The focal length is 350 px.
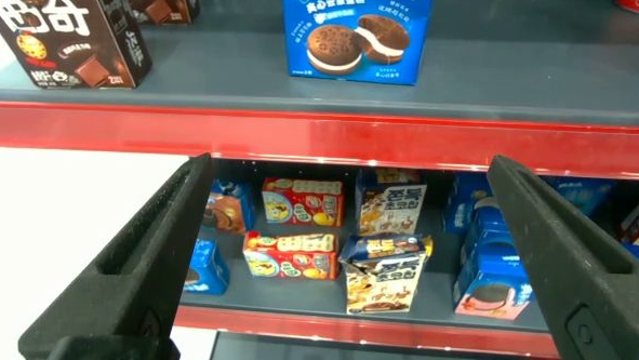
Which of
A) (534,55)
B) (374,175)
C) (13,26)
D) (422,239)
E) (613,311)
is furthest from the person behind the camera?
(374,175)

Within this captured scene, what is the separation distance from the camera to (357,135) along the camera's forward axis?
277 millimetres

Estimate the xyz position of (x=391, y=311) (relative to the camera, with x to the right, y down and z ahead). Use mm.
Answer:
(116, 211, 559)

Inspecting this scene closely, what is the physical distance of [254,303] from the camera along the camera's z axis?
0.584 m

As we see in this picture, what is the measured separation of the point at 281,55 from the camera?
334 mm

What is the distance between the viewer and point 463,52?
331 mm

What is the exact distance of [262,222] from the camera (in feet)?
2.259

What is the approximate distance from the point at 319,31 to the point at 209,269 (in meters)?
0.414

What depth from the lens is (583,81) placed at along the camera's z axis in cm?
29.3

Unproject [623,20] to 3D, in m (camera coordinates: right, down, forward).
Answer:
(0.325, -0.171, 0.375)

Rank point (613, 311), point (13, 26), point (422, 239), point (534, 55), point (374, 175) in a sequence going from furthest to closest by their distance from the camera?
point (374, 175)
point (422, 239)
point (534, 55)
point (13, 26)
point (613, 311)

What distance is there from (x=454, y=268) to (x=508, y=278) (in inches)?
5.54

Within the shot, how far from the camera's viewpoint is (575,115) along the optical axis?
26.1 cm

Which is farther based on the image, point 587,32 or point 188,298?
point 188,298

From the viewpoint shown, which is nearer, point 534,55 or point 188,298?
point 534,55

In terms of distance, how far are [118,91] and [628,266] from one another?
1.093 ft

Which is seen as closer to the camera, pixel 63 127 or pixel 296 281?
pixel 63 127

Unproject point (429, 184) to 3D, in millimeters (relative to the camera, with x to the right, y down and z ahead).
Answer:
(224, 9, 716)

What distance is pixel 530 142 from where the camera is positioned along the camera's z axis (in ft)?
0.876

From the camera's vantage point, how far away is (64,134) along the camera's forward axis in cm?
30.0

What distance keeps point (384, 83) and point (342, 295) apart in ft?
1.308

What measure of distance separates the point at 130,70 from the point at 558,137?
340 millimetres
